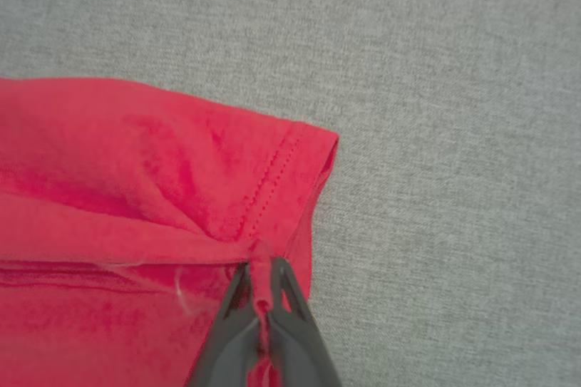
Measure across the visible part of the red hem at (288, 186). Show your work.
Real size ~ 2.1 cm
Opposite edges: (264, 174), (315, 199)
Apparent size = sqrt((315 - 264)**2 + (199 - 174)**2) = 57 px
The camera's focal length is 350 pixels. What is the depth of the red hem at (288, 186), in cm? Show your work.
Distance from the camera = focal length * real size / apparent size = 350 * 2.1 / 57 = 12.9 cm
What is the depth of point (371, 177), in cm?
13.6
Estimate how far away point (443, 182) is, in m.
0.134
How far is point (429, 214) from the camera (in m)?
0.134
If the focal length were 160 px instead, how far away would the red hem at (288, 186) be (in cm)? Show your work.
Distance from the camera = focal length * real size / apparent size = 160 * 2.1 / 57 = 5.9 cm
